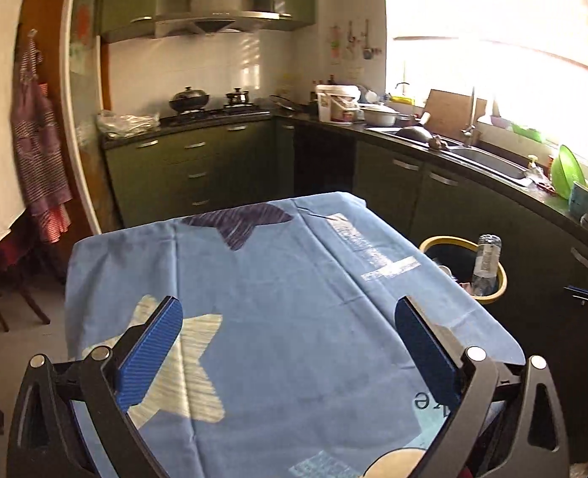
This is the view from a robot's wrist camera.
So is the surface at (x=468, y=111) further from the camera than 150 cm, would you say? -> no
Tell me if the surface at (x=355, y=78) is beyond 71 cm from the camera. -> yes
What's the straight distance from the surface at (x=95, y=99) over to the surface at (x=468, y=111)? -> I'd say 225.1 cm.
